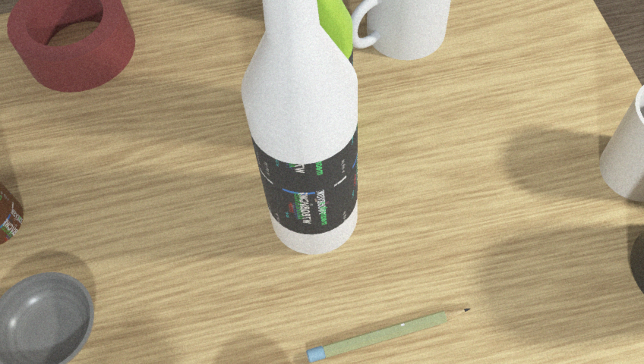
Query: what depth is the bowl @ 45,320 at
Result: about 22.3 inches
Query: Could you figure out which of the mug @ 402,26 and the pencil @ 382,334 is farther away?
Result: the mug
Query: Is the spot at pixel 368,42 out past 66 inches from the camera? Answer yes or no.
Result: no
